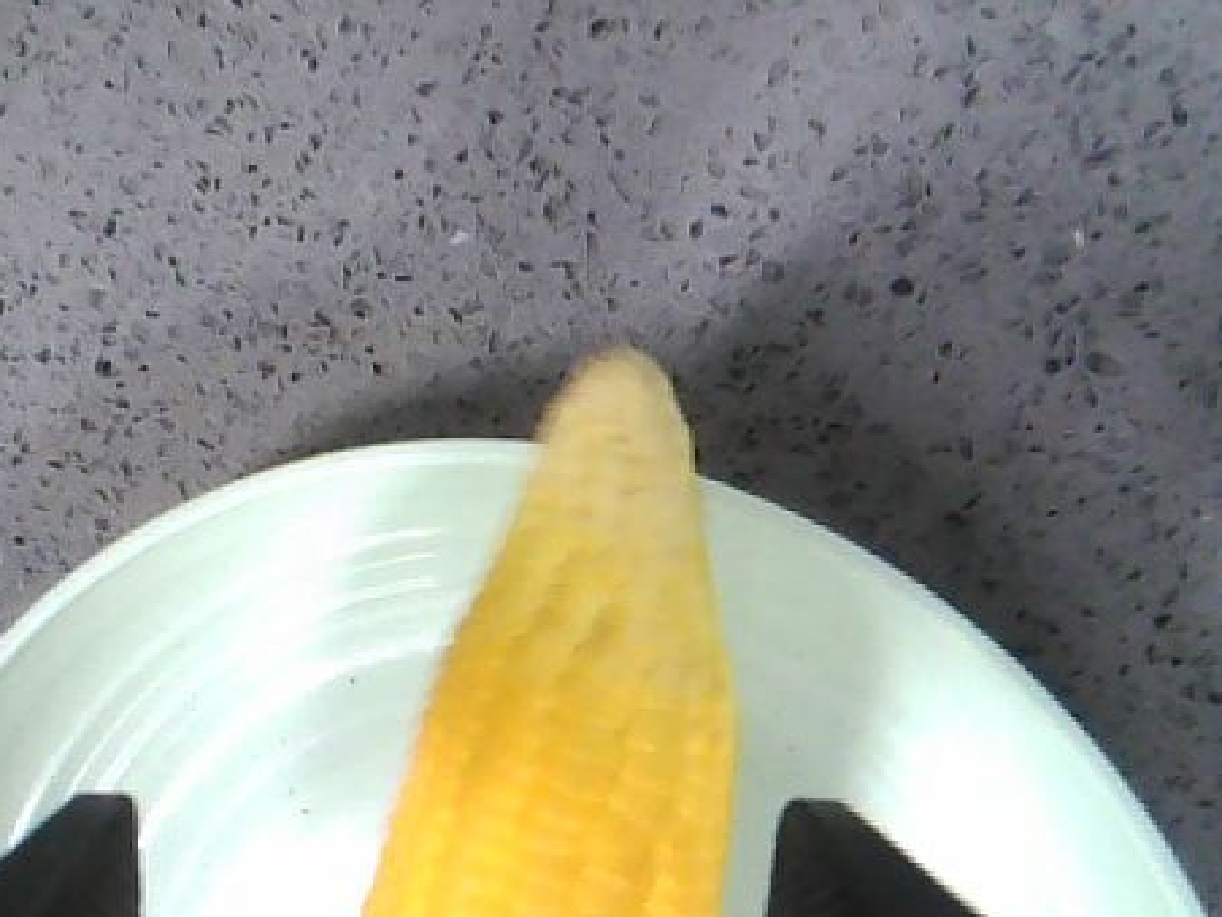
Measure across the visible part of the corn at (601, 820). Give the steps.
True size ≈ 3.6 cm
Edges: (403, 790), (727, 840)
Size in the image = √((727 - 403)² + (840 - 790)²) = 328 px
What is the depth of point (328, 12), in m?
0.20
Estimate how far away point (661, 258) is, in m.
0.20
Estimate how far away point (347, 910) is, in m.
0.21
